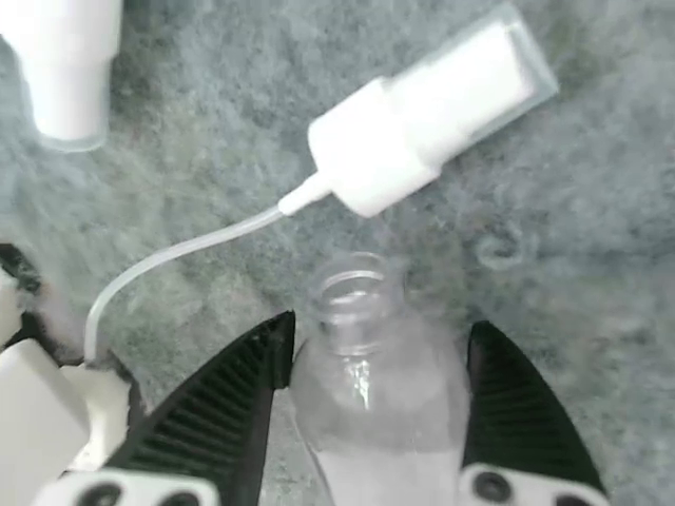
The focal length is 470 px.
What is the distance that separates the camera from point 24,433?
145 mm

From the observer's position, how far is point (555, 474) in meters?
0.079

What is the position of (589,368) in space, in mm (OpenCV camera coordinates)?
(61, 29, 120)

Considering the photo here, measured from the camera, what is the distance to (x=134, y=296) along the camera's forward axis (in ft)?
0.507

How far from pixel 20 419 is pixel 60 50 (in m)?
0.111

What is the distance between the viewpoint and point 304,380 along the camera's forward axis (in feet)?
0.407

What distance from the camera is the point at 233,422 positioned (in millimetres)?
94

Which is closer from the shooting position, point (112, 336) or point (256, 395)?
point (256, 395)

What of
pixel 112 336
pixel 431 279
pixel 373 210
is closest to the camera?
pixel 373 210

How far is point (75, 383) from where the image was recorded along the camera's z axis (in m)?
0.177

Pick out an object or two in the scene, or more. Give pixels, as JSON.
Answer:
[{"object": "uncapped held bottle", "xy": [364, 369]}]

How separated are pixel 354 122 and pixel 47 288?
132mm

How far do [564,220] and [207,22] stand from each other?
9.1cm

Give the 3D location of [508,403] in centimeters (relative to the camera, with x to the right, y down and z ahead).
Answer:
(3.2, 3.0, 9.6)

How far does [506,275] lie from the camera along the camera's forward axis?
115 mm

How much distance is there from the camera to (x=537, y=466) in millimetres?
81

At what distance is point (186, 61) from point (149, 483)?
0.090 metres

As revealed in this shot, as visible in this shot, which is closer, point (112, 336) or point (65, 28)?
point (65, 28)
